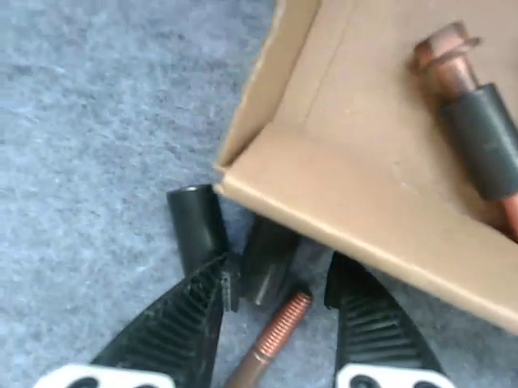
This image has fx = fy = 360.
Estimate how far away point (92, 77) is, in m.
0.139
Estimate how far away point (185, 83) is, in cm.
13.6
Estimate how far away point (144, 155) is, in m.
0.140
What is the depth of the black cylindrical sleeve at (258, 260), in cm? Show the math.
Physical size ≈ 1.8 cm
Endpoints: (242, 254), (289, 271)
Size in the image = √((289 − 242)² + (271 − 254)²) = 50 px
Depth = focal length × physical size ÷ size in the image = 360 × 1.8 ÷ 50 = 13.0 cm
